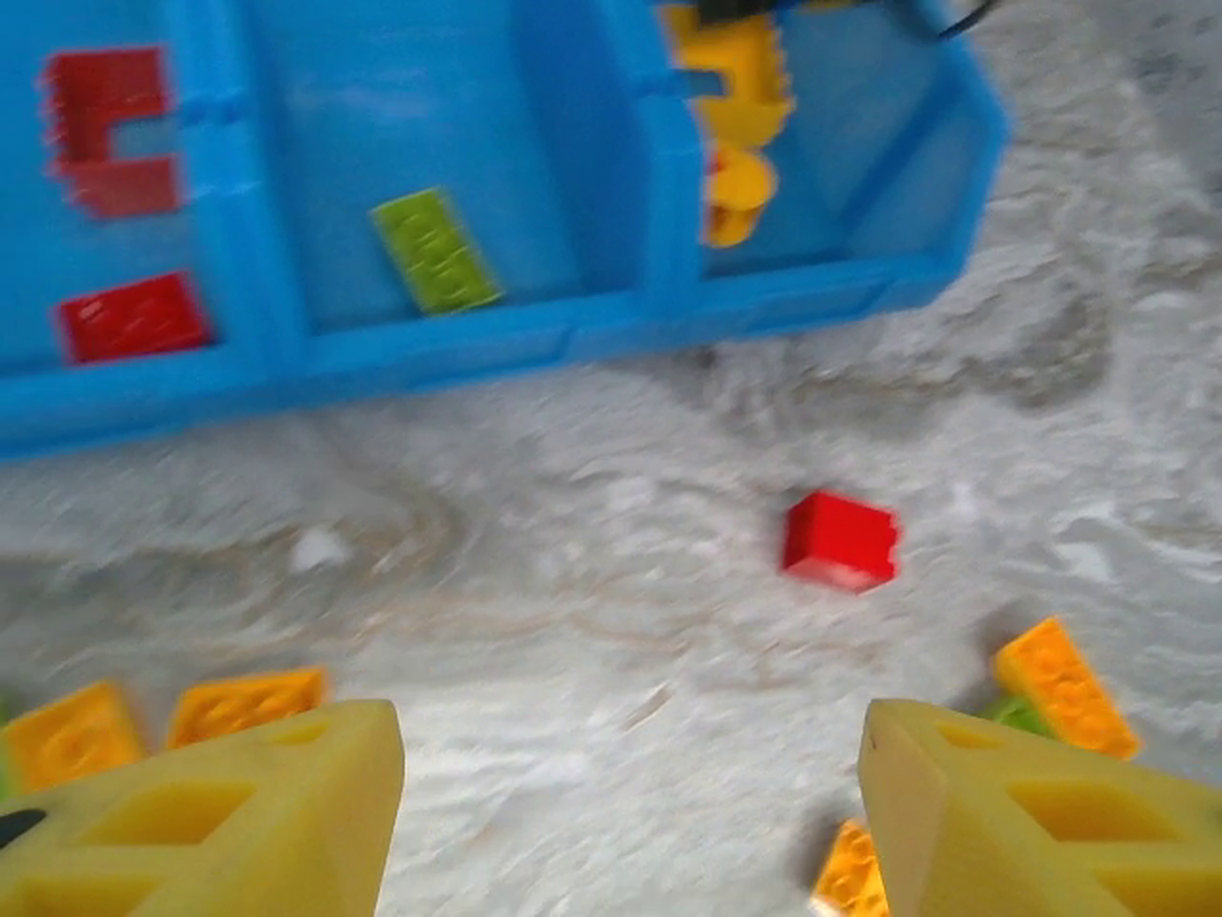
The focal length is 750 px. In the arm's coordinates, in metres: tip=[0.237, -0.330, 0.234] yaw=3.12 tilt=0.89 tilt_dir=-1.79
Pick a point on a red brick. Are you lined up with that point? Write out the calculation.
Red brick: at (835, 539)
Going straight down, the gripper lands at: (500, 775)
Offset right in the picture ≈ 0.131 m
Offset up in the picture ≈ 0.091 m
Picture right, in the arm's axes = (cos(yaw), sin(yaw)) = (cos(3.12), sin(3.12)) = (-1.000, 0.022)
Picture up, in the arm's axes = (-sin(yaw), cos(yaw)) = (-0.022, -1.000)
Move = offset right · picture right + offset up · picture up = 0.131 · (-1.000, 0.022) + 0.091 · (-0.022, -1.000) = (-0.133, -0.088) m
Target = tip + move = (0.237, -0.330) + (-0.133, -0.088) = (0.104, -0.418) m
Length of the move = √((-0.133)² + (-0.088)²) = 0.159 m
Lined up (within 0.02 m)? 0.159 ≥ 0.02, so no
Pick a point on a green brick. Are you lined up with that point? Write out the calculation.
Green brick: at (434, 251)
Going straight down, the gripper lands at: (500, 775)
Offset right in the picture ≈ -0.045 m
Offset up in the picture ≈ 0.214 m
Picture right, in the arm's axes = (cos(yaw), sin(yaw)) = (cos(3.12), sin(3.12)) = (-1.000, 0.022)
Picture up, in the arm's axes = (-sin(yaw), cos(yaw)) = (-0.022, -1.000)
Move = offset right · picture right + offset up · picture up = -0.045 · (-1.000, 0.022) + 0.214 · (-0.022, -1.000) = (0.040, -0.215) m
Target = tip + move = (0.237, -0.330) + (0.040, -0.215) = (0.277, -0.545) m
Length of the move = √(0.040² + (-0.215)²) = 0.219 m
Lined up (within 0.02 m)? 0.219 ≥ 0.02, so no
